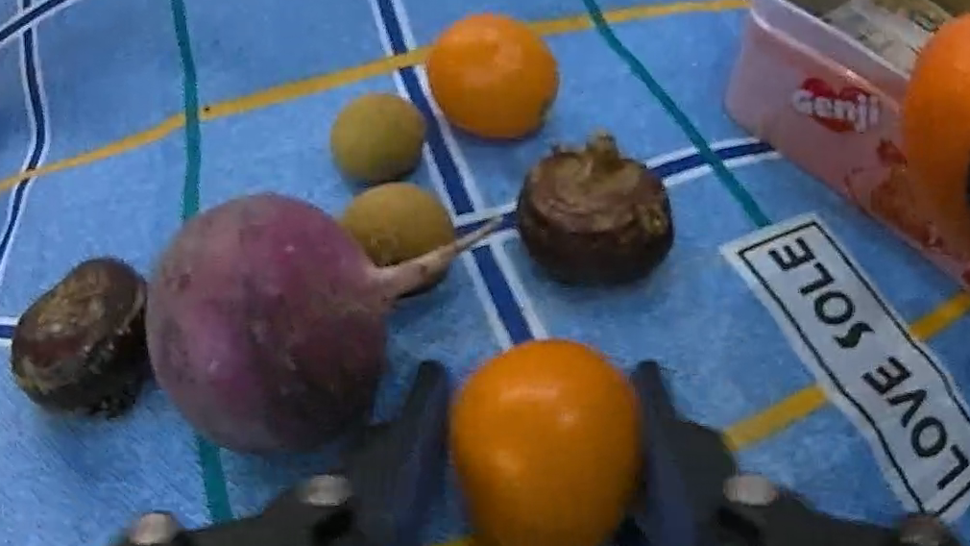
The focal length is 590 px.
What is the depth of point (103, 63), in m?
0.18
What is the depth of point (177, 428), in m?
0.11
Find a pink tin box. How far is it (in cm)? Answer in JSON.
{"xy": [812, 92], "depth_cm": 16.3}
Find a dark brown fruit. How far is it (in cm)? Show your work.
Position in the image: (594, 213)
Edges: (523, 240), (664, 190)
Size in pixels = sqrt((664 - 523)^2 + (240 - 190)^2) = 150 px
True size: about 3.6 cm
Distance = focal length * true size / size in pixels = 590 * 3.6 / 150 = 14.2 cm
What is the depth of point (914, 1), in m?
0.27
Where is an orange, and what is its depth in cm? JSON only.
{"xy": [545, 422], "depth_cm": 9.1}
